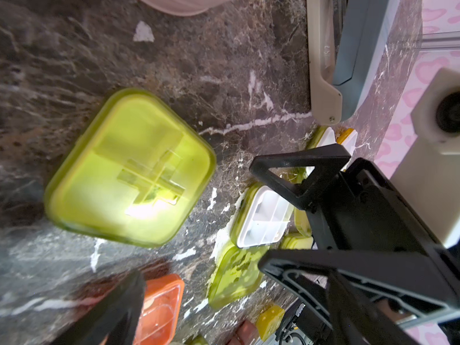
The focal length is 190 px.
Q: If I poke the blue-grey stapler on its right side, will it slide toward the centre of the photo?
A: yes
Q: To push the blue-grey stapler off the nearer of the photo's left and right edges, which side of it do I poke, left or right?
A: left
